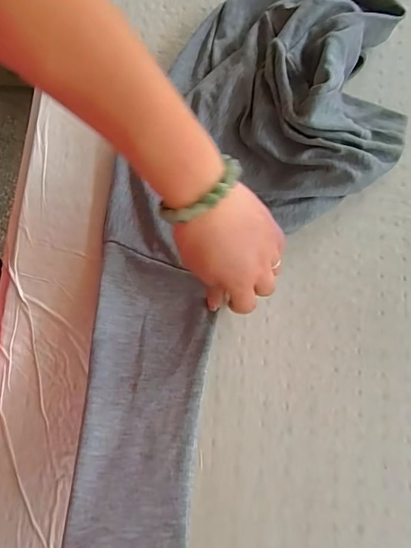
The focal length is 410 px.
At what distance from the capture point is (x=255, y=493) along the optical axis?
420 millimetres

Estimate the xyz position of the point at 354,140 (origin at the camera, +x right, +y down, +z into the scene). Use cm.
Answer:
(15.7, -14.2, 44.8)

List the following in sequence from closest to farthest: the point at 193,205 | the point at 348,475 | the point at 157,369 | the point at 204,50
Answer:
the point at 193,205 < the point at 157,369 < the point at 348,475 < the point at 204,50

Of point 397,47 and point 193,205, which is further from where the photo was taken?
point 397,47

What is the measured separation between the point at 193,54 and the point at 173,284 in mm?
279

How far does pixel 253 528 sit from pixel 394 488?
148 millimetres

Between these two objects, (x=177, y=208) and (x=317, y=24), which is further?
(x=317, y=24)

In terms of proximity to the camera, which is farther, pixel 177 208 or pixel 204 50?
pixel 204 50

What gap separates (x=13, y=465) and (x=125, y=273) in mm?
226

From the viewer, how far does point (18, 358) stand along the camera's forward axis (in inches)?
16.78

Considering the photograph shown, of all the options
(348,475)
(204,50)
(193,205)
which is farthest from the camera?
(204,50)

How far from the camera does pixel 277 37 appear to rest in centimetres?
44.6

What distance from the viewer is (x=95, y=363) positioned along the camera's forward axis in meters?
0.378

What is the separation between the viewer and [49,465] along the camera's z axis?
16.06 inches

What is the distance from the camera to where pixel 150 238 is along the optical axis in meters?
0.463

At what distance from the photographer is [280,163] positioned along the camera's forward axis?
0.471m

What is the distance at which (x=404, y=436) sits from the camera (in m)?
0.441

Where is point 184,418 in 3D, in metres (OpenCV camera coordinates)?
(-0.019, 0.127, 0.360)

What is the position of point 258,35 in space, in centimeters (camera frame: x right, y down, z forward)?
(6.0, -27.6, 47.8)

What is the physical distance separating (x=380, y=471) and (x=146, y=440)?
249 mm

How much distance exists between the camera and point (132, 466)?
0.337m

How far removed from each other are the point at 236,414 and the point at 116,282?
0.613 feet

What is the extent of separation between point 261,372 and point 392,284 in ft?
0.579
